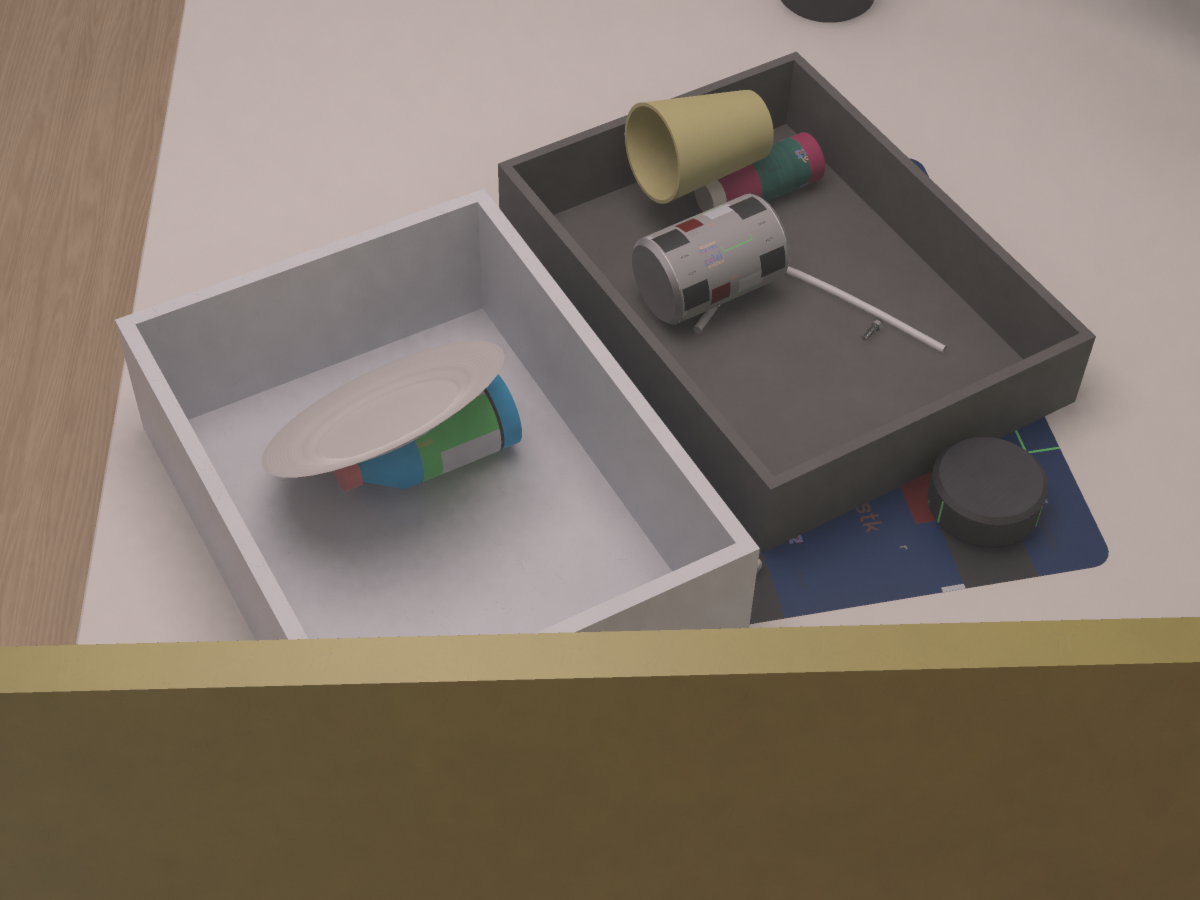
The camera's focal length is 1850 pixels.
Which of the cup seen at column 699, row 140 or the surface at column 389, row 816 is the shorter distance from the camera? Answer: The surface at column 389, row 816
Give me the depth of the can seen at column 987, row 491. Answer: 136 centimeters
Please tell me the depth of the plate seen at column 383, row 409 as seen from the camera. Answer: 136 centimeters
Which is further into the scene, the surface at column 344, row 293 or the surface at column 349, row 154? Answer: The surface at column 349, row 154
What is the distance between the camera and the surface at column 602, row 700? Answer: 68 centimeters
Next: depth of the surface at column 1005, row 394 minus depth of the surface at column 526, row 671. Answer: 73 centimeters
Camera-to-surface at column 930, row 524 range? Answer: 139 centimeters
